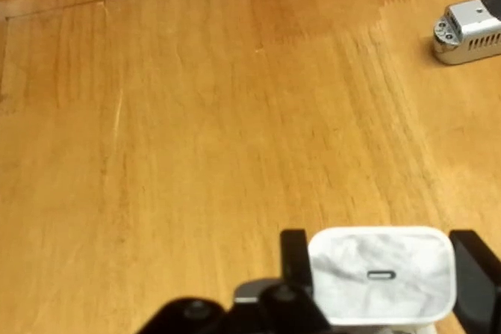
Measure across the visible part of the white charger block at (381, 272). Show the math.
Actual size ≈ 3.0 cm
Endpoints: (381, 226), (382, 325)
Size in the image = √((382 - 381)² + (325 - 226)²) = 99 px
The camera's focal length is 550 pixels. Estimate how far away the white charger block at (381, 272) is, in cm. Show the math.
Distance from the camera = focal length · actual size / size in the image = 550 · 3.0 / 99 = 16.7 cm
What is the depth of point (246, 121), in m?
0.297
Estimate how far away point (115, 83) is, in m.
0.318
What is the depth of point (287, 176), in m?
0.277
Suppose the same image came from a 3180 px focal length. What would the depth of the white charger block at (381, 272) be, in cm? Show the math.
Distance from the camera = focal length · actual size / size in the image = 3180 · 3.0 / 99 = 96.4 cm
